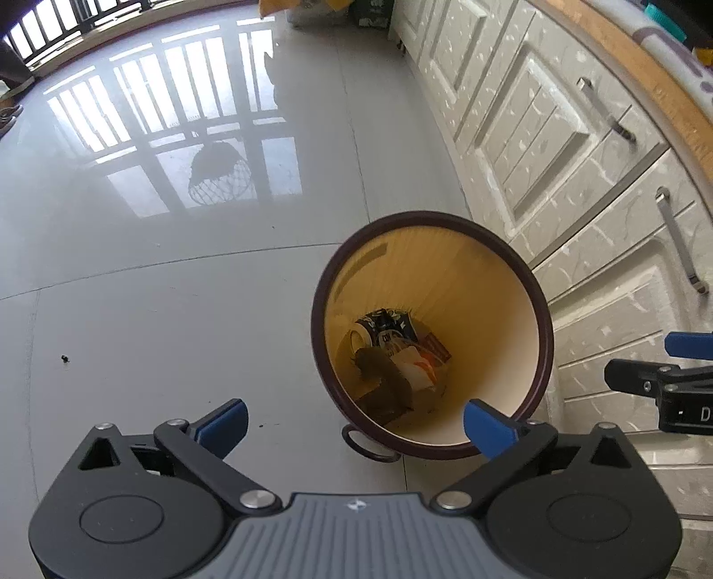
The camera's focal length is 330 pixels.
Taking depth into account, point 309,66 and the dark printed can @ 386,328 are 873 millimetres apart.
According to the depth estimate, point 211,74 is 771 millimetres from the camera.
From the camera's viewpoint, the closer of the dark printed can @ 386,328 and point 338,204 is the dark printed can @ 386,328.
